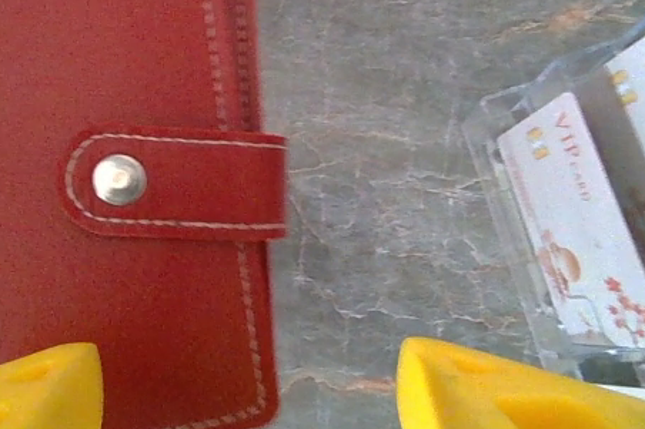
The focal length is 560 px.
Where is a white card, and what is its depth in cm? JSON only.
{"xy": [598, 284], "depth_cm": 19.1}
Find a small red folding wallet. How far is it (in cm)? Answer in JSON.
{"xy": [93, 198], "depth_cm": 10.4}
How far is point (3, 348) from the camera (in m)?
0.108
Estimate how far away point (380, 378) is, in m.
0.237
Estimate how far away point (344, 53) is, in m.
0.271
